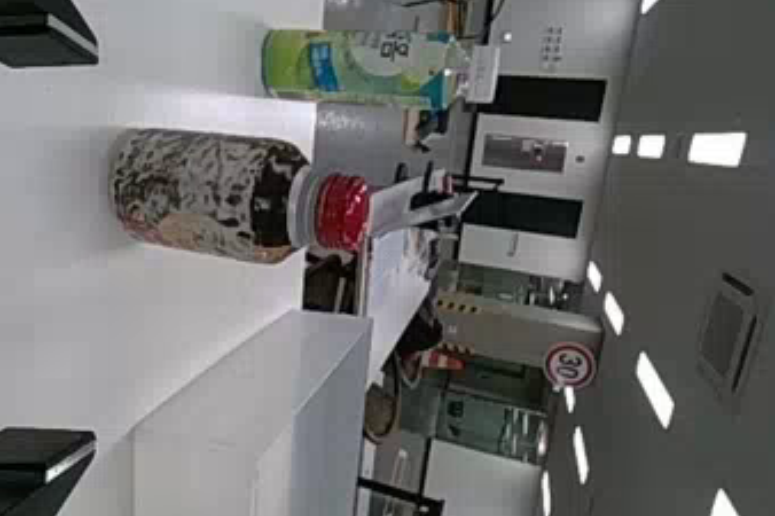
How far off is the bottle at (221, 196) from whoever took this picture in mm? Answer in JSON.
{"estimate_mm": 234}
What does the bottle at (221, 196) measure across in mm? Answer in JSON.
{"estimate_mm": 59}
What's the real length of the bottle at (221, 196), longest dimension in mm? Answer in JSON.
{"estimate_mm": 132}
